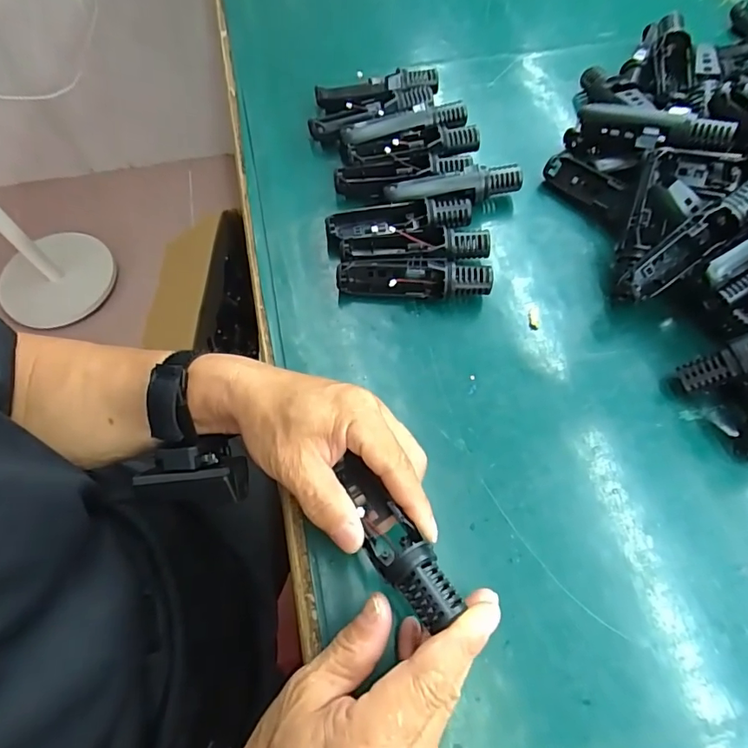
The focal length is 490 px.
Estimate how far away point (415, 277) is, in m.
0.38
